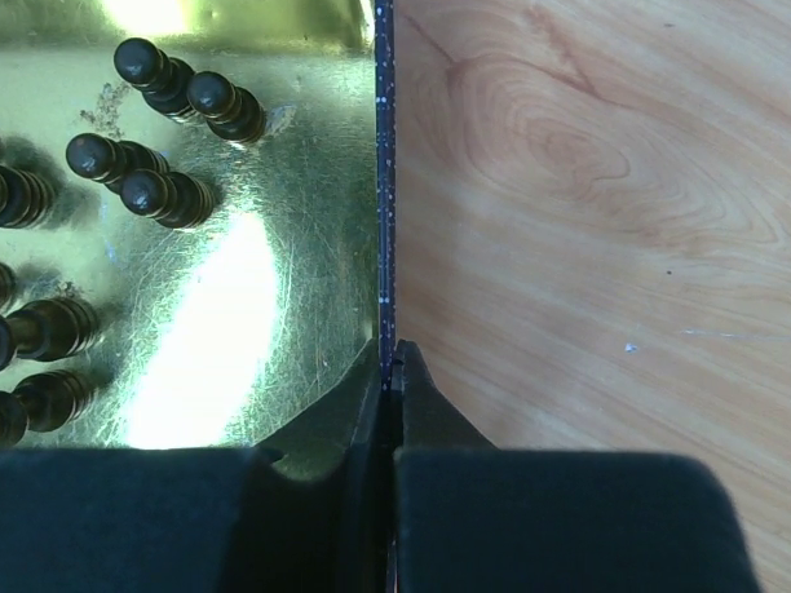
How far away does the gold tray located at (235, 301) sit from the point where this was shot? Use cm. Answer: I'd say 17.4 cm.
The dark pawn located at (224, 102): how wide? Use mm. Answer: I'd estimate 15 mm.
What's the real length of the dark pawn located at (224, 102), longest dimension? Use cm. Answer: Estimated 2.5 cm.
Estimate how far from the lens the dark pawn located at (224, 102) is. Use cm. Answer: Close to 15.5 cm.
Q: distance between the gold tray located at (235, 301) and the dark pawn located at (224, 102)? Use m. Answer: Close to 0.060 m.
